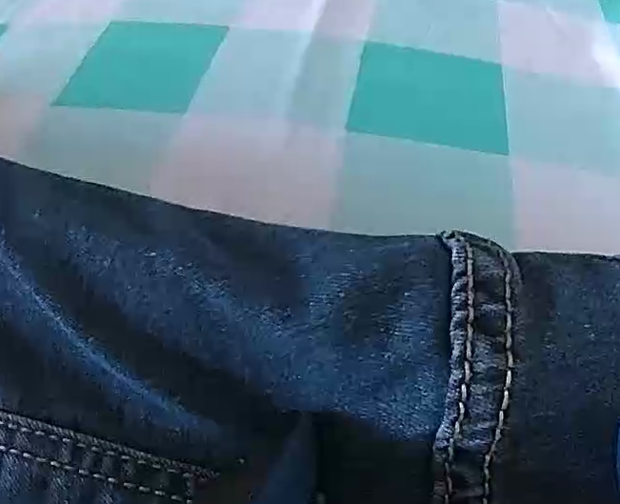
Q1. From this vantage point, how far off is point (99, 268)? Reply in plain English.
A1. Somewhere near 0.111 m.

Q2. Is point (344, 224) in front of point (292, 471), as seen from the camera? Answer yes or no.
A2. No

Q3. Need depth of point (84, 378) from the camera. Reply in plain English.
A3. Depth: 0.105 m.

